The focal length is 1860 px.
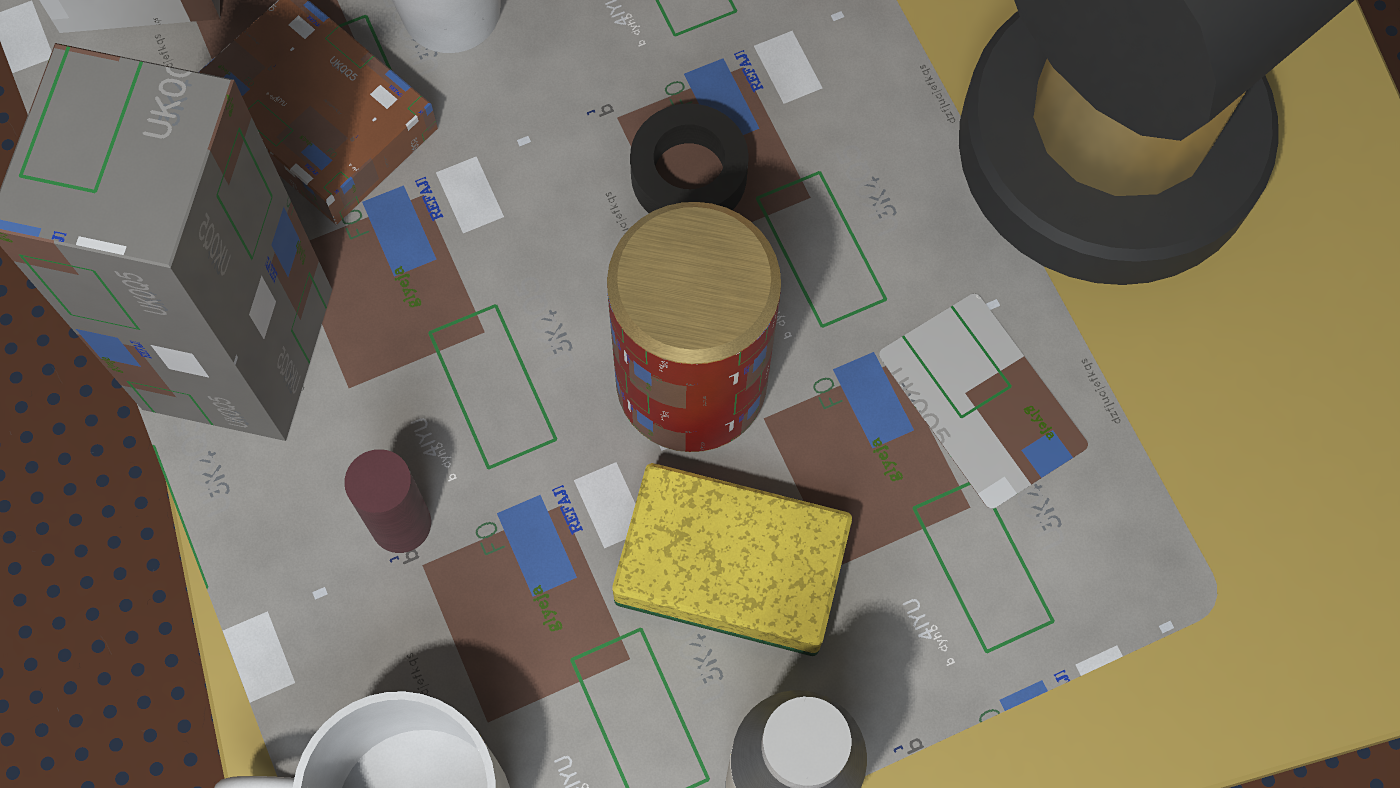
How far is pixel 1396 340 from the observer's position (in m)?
0.829

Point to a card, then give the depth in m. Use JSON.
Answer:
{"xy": [983, 400], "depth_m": 0.817}

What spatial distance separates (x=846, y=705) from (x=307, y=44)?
0.378 m

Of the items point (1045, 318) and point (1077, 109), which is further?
point (1045, 318)

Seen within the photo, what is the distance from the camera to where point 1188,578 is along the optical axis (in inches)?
31.22

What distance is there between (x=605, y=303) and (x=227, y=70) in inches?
7.85

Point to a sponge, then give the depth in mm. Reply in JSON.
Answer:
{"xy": [732, 559], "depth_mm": 765}

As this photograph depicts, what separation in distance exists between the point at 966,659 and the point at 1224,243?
0.224m

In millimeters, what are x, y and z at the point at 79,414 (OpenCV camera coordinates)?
(-542, 18, 1627)

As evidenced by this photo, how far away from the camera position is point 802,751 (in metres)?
0.631

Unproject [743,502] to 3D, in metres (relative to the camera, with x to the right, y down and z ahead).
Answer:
(0.018, 0.045, 0.773)

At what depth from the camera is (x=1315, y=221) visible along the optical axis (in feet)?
2.780

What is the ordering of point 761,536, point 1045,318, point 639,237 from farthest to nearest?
point 1045,318 → point 761,536 → point 639,237

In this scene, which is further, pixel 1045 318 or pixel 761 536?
pixel 1045 318

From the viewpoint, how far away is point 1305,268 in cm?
84.0

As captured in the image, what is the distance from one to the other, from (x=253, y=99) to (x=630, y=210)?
17.5cm

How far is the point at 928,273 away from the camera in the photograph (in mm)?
836

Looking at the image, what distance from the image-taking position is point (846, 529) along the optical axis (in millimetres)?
771

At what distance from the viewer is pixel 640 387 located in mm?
745
